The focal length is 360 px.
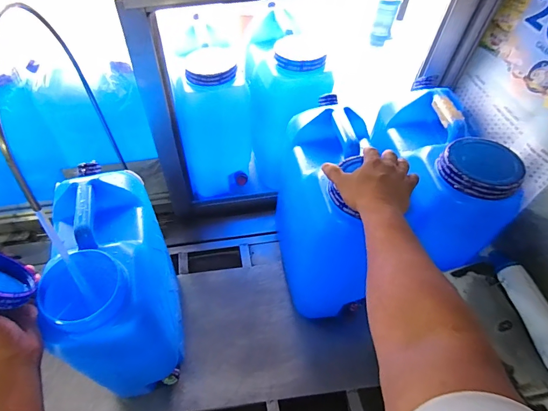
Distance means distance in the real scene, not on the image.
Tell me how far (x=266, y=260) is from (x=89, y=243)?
0.516 meters

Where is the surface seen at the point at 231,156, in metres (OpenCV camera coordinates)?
(-0.122, -0.134, 0.987)

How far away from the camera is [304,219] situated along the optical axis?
0.676 m

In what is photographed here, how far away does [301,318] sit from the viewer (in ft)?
2.797

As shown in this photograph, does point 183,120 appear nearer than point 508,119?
No

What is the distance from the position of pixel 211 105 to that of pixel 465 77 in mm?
539

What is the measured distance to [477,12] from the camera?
72.8 cm

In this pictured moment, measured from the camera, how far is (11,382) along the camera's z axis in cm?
36.4

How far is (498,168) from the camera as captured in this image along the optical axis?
61.1 centimetres

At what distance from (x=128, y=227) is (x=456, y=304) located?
1.616 ft

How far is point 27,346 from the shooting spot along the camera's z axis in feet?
1.291

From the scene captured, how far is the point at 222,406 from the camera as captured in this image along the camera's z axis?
72.8 centimetres

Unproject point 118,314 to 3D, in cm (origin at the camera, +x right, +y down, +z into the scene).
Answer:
(-20.9, 14.7, 45.2)

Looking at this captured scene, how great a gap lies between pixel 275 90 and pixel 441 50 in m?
0.345

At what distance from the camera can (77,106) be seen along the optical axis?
0.814 meters

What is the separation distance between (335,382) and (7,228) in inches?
37.21

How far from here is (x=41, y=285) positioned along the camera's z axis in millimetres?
446

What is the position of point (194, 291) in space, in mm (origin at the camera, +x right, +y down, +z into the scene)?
(-207, 222, 890)

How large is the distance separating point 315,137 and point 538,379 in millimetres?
523

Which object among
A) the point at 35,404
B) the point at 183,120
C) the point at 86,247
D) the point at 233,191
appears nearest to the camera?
the point at 35,404

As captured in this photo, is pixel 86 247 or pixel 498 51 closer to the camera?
pixel 86 247

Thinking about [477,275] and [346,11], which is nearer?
[477,275]

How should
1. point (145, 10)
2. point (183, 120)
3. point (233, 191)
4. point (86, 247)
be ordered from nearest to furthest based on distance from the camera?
point (86, 247) → point (145, 10) → point (183, 120) → point (233, 191)
